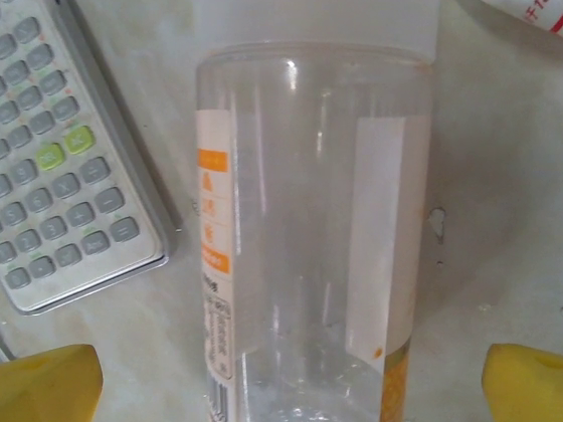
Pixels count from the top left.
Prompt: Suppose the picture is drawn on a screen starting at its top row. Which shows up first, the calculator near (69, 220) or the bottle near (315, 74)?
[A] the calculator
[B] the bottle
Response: B

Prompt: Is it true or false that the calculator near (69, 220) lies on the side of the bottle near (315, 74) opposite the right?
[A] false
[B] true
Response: B

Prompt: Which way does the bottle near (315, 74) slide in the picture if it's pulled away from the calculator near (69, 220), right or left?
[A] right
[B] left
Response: A

